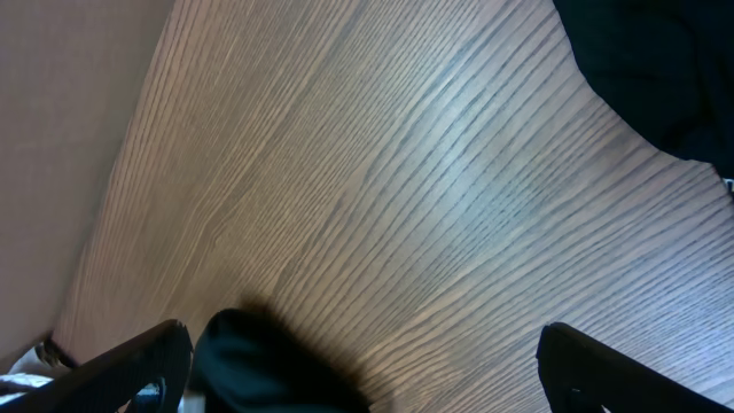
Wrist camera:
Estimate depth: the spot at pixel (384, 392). 37.6 centimetres
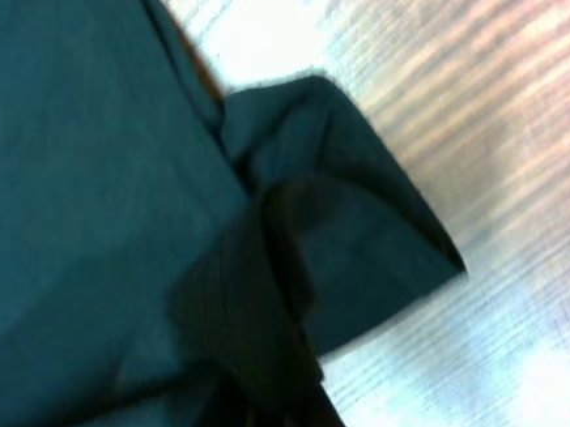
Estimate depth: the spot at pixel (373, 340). 18.8 centimetres
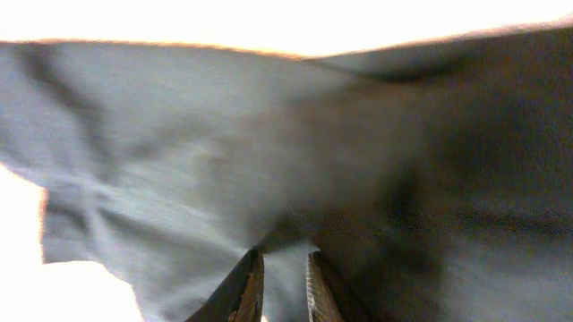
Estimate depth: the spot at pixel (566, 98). 8.6 centimetres
